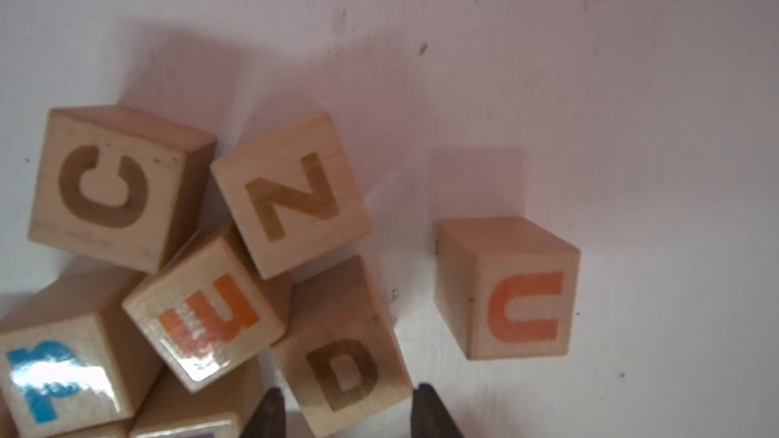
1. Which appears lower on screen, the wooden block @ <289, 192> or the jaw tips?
The jaw tips.
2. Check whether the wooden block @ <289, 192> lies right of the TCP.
No.
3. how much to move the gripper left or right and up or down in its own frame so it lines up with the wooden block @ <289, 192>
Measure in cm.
left: 1.6; up: 4.6
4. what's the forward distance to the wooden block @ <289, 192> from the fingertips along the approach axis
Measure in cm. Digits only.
1.9
